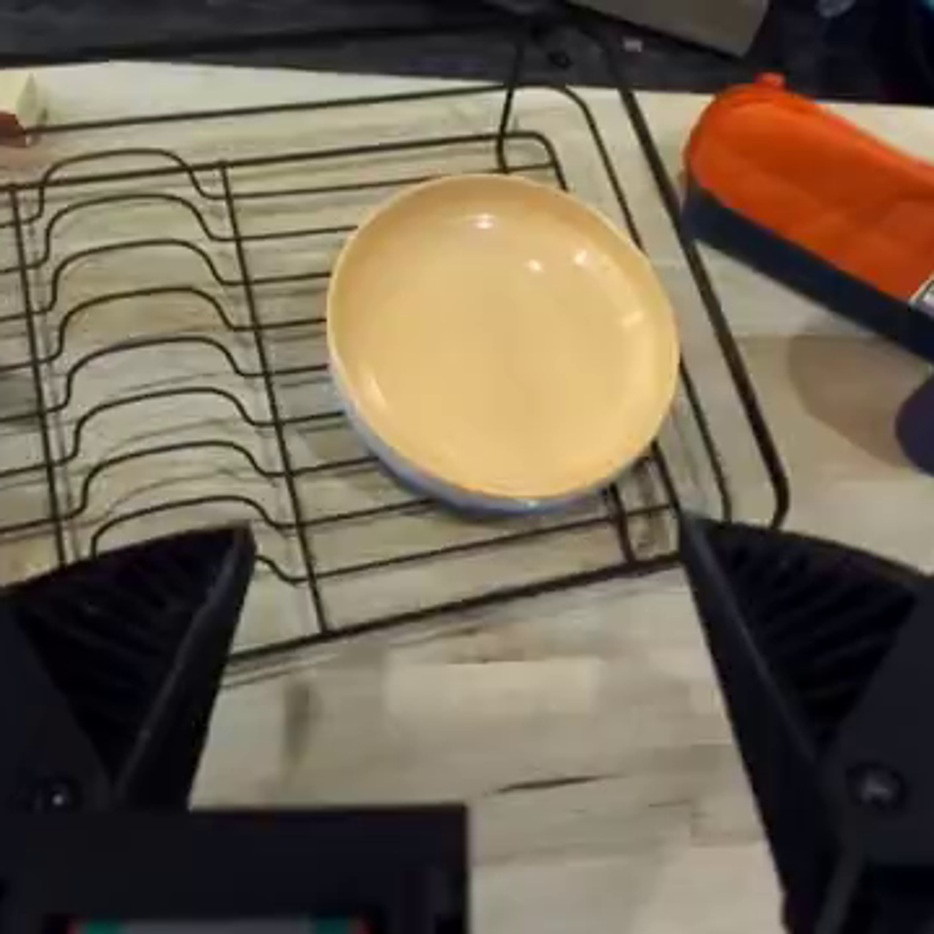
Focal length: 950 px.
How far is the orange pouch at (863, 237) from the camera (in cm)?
55.7
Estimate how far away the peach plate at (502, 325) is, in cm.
46.8
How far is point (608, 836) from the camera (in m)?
0.445
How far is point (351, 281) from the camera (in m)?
0.464
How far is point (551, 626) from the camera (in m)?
0.476
